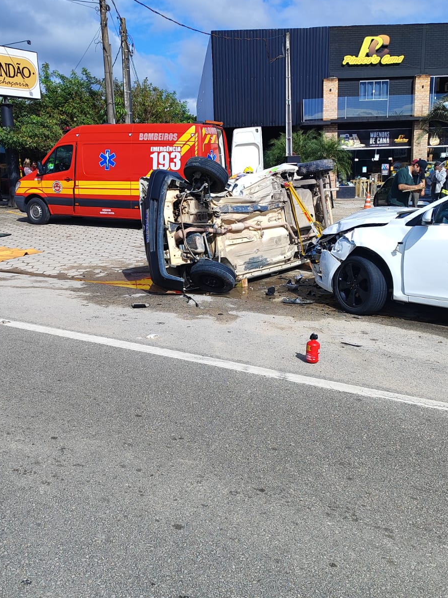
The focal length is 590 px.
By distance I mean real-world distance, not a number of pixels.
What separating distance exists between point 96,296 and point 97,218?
852cm

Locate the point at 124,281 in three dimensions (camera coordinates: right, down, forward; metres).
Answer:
(-1.58, -0.27, 9.26)

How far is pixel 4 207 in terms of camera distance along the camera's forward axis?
2226 centimetres

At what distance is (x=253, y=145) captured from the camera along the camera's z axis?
22607mm

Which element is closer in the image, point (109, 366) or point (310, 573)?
point (310, 573)

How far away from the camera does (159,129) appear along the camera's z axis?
1490 cm

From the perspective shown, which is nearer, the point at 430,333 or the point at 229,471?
the point at 229,471

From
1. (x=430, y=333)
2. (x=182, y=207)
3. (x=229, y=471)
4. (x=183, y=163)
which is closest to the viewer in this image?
(x=229, y=471)

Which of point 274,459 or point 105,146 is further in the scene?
point 105,146

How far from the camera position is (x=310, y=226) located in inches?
381

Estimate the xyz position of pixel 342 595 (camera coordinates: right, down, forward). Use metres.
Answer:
(0.50, 1.24, 2.52)

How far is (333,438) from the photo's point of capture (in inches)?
153

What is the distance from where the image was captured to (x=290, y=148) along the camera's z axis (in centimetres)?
2183

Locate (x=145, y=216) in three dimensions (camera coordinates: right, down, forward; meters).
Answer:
(-1.09, -1.14, 8.10)

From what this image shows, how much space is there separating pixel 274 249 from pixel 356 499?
592 centimetres

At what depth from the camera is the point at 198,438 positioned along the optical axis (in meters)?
3.87

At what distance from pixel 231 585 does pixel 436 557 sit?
38.1 inches

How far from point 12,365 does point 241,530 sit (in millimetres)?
3139

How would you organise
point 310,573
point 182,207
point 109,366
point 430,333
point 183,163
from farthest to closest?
point 183,163
point 182,207
point 430,333
point 109,366
point 310,573

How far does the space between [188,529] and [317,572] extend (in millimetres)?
658

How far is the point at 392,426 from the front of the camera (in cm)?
408

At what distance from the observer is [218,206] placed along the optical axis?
26.9 ft

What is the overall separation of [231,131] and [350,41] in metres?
7.58
